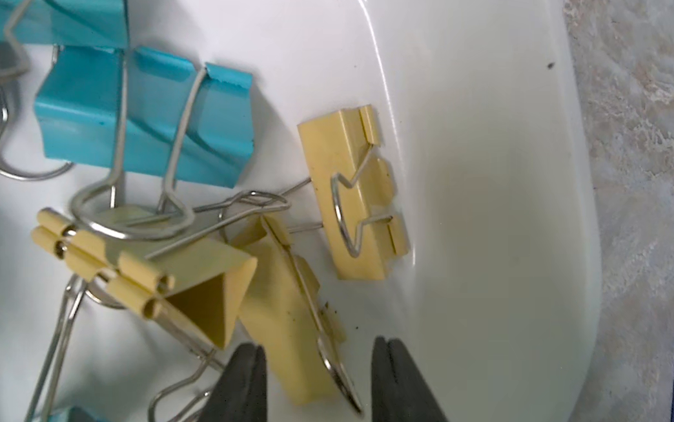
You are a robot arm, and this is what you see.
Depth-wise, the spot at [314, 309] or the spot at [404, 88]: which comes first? the spot at [314, 309]
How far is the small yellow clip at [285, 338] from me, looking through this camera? 13.0 centimeters
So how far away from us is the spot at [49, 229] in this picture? 9.7 centimeters
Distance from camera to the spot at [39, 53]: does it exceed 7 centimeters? yes
